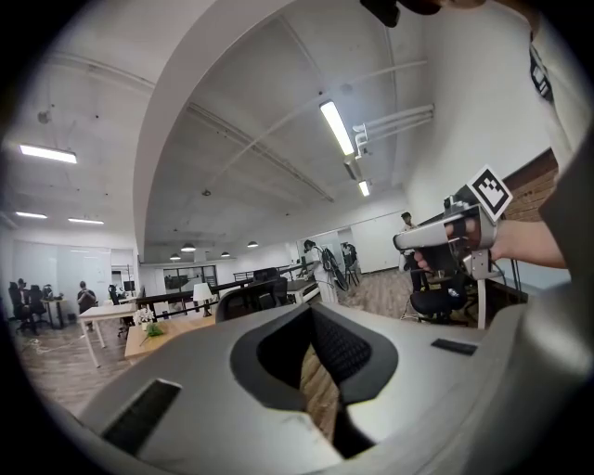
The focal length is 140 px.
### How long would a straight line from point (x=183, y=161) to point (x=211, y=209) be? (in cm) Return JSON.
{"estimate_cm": 235.1}

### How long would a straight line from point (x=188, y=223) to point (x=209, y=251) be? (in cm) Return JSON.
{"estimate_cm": 167.1}

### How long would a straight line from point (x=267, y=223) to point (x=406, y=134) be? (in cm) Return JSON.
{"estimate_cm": 601.2}

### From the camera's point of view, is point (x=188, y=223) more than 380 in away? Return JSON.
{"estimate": false}

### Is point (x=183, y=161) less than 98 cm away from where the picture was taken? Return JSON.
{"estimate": false}

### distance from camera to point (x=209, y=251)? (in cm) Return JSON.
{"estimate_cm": 569.6}

